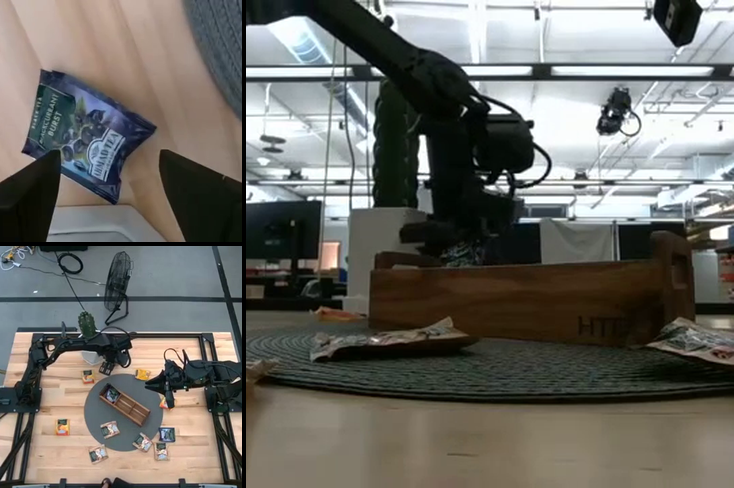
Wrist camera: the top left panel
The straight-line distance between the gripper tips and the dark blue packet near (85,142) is 24 millimetres.
